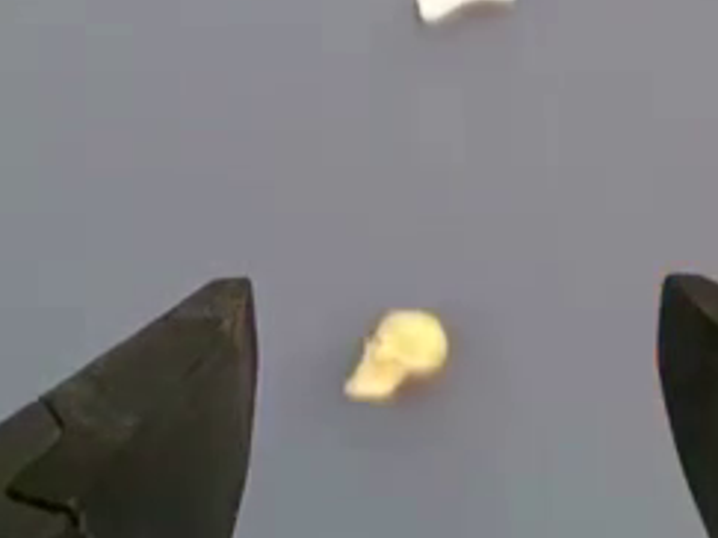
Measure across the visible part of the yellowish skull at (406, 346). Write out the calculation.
Actual size ≈ 2.3 cm
Edge pixels: (347, 379), (441, 328)
Apparent size = √((441 - 347)² + (379 - 328)²) = 107 px
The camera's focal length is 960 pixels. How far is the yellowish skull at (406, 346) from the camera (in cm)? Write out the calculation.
Depth = focal length × actual size / apparent size = 960 × 2.3 / 107 = 20.6 cm
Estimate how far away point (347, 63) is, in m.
0.230
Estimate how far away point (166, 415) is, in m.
0.074
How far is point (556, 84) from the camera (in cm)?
23.6
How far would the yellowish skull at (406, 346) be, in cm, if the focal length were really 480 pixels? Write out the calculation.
Depth = focal length × actual size / apparent size = 480 × 2.3 / 107 = 10.3 cm
